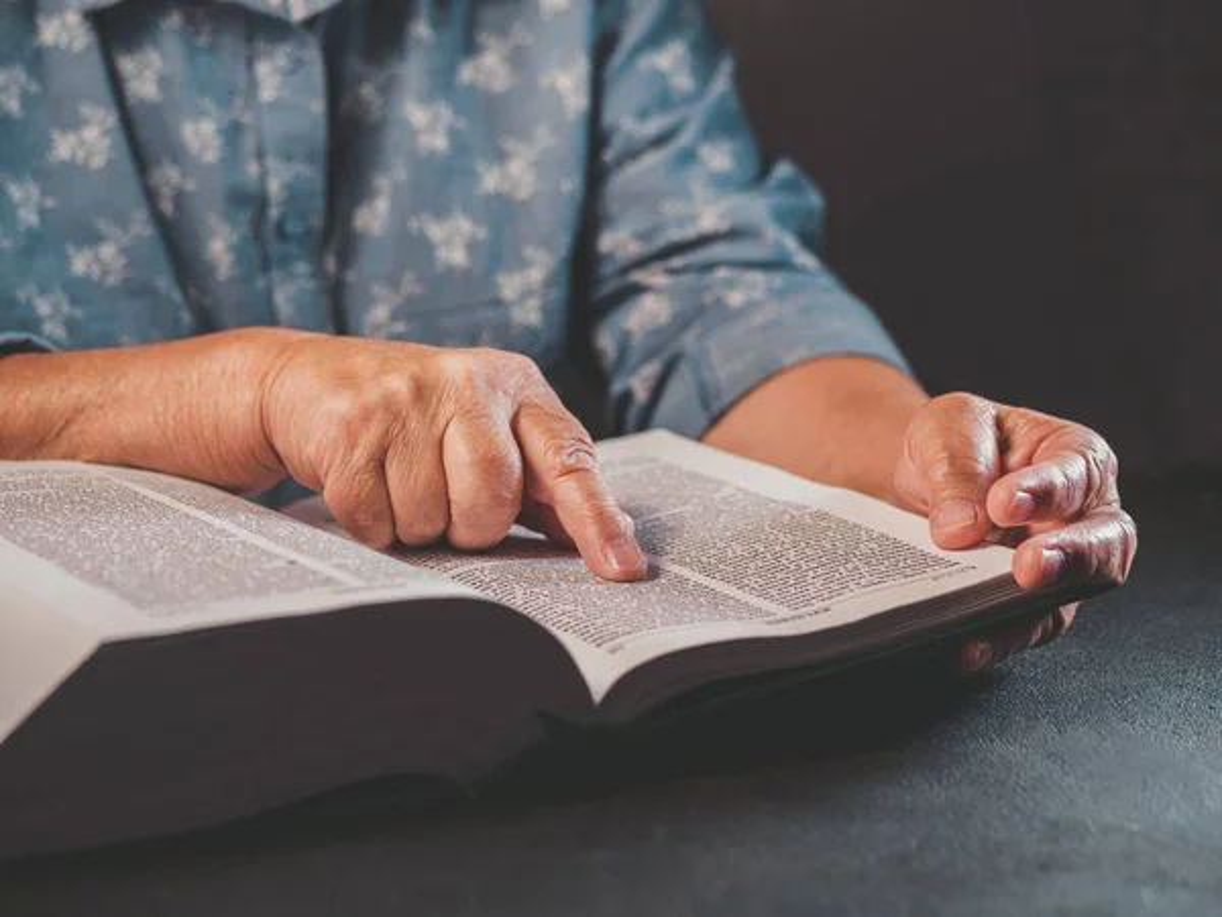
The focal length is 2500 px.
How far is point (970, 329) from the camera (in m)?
1.34
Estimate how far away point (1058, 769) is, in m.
0.77
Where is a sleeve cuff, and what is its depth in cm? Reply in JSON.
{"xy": [768, 353], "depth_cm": 106.4}
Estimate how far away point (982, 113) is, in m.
1.33
